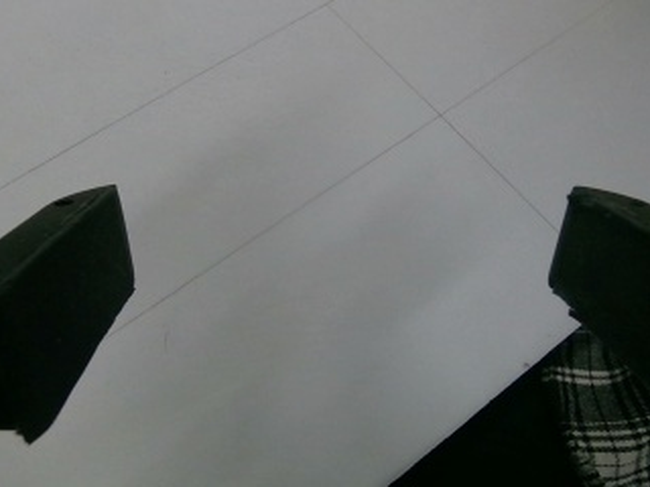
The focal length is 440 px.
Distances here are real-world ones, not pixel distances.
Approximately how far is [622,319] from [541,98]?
0.17 metres

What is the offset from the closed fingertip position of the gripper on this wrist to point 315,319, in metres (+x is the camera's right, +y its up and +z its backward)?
(-0.006, -0.035, -0.070)

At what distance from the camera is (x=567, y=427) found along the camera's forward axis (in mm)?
165

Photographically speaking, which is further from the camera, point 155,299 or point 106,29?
point 106,29

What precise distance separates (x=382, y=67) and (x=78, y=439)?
0.697 feet

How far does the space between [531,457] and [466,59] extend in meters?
0.18

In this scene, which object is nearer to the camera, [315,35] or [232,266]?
[232,266]

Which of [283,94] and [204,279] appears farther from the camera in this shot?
[283,94]

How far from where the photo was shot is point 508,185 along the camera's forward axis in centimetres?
19.8

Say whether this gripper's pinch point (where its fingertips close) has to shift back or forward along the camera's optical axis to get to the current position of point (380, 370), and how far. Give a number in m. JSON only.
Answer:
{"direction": "forward", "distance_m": 0.063}

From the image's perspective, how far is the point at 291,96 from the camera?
0.716 ft

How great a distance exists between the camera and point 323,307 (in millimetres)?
179

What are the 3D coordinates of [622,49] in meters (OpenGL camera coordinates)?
(0.149, 0.098, -0.224)

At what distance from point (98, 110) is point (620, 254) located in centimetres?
22.7

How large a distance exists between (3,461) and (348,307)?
0.466ft

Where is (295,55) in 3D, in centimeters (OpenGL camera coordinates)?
(-1.5, 9.7, -22.8)

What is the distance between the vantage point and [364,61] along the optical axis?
0.23m

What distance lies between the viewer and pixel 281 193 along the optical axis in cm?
19.9

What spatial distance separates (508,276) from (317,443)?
10.1 cm

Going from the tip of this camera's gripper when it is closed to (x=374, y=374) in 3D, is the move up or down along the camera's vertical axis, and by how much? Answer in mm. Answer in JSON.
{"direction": "down", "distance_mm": 55}

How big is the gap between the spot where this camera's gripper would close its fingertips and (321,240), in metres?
0.08

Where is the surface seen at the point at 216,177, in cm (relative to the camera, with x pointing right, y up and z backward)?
(-5.0, 3.0, -20.2)

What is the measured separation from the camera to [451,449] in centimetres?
16.2

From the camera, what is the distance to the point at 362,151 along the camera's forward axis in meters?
0.21

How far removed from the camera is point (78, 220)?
0.07 m
